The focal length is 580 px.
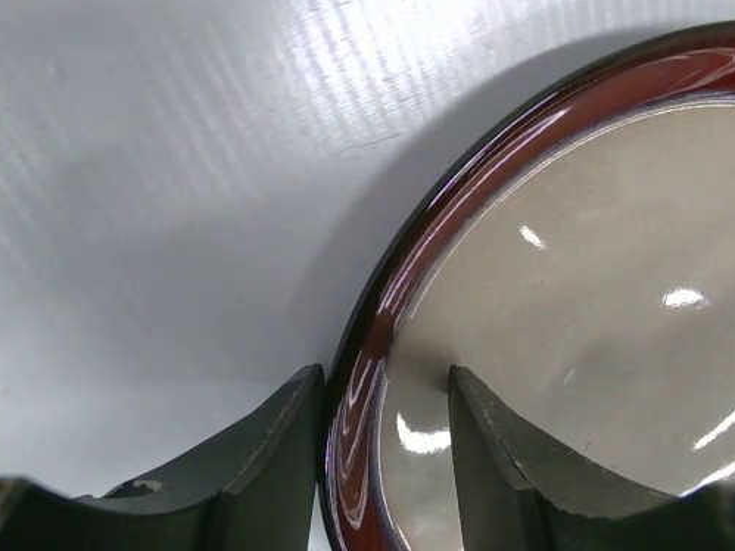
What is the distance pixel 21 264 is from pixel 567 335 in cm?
13.4

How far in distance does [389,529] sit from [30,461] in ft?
0.32

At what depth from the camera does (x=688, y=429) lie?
0.591 feet

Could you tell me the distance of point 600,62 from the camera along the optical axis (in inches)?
5.15

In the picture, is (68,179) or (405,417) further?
(405,417)

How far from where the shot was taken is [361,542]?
16.5 centimetres

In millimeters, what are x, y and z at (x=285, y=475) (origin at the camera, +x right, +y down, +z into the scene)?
(-14, 33, 94)

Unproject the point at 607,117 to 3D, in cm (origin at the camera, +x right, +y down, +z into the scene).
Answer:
(5.7, -3.7, 13.7)

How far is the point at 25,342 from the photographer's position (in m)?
0.13

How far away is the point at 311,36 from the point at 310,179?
1.14 inches

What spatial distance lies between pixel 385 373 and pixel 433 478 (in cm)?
4.1

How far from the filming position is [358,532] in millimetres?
163

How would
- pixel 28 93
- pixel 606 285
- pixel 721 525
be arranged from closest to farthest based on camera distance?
pixel 721 525 → pixel 28 93 → pixel 606 285

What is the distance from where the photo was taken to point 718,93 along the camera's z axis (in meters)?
0.14

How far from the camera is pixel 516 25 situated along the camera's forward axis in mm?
128

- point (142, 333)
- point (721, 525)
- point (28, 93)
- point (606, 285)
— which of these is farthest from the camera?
point (606, 285)

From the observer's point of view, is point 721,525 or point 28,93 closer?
point 721,525

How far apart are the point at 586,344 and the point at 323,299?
77 millimetres

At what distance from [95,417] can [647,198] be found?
0.15 meters

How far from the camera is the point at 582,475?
0.253 feet

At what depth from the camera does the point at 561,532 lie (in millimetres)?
51

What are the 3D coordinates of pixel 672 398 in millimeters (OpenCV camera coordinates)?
(96, 38, 174)

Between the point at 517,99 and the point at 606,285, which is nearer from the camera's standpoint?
the point at 517,99
